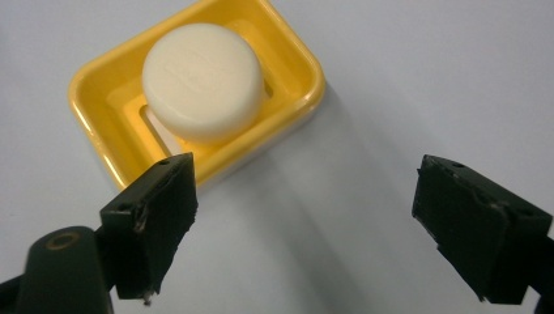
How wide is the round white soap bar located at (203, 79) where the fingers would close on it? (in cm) 6.2
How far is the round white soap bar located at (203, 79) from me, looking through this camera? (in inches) 5.8
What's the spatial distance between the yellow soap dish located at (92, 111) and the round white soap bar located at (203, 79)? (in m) 0.069
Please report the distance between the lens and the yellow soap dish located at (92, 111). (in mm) 160
